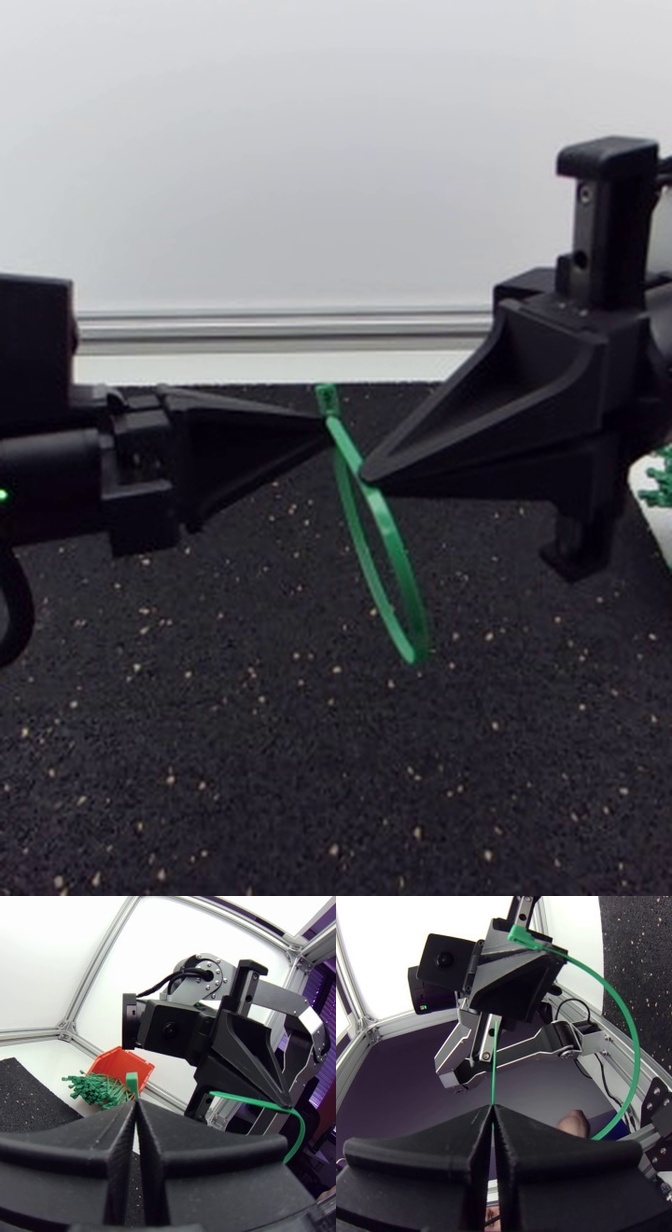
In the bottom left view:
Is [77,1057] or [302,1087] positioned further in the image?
[77,1057]

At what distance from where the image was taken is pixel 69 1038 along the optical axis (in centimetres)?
80.7

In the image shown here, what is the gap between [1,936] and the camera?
0.329 meters

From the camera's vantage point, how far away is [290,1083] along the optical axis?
334mm

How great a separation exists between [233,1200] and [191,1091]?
786 millimetres

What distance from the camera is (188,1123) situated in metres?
0.069

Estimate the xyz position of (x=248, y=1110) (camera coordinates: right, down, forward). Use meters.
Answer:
(0.578, 0.329, 1.406)

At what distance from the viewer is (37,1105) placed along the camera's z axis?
390 millimetres

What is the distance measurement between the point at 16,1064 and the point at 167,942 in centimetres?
67.8

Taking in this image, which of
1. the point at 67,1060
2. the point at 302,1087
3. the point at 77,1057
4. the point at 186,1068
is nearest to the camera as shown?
the point at 302,1087

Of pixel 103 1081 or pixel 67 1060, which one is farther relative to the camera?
pixel 67 1060

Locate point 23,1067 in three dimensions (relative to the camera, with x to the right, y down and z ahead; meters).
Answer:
(-0.375, 0.015, 0.462)

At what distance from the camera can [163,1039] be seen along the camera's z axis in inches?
7.32

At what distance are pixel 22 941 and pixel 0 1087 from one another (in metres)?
0.400

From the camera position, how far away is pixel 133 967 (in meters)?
0.758

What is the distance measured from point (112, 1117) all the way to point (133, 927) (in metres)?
0.874

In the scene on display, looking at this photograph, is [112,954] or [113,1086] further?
[112,954]

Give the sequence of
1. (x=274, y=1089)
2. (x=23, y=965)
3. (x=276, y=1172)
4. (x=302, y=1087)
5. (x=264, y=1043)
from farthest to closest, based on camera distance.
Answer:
(x=23, y=965) → (x=302, y=1087) → (x=264, y=1043) → (x=274, y=1089) → (x=276, y=1172)

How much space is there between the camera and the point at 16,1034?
0.535 meters

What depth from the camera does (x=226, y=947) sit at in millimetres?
693

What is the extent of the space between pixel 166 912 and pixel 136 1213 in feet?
3.126

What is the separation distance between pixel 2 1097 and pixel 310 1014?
0.592 m

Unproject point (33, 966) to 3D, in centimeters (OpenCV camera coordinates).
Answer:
(-40.3, -29.8, 50.2)
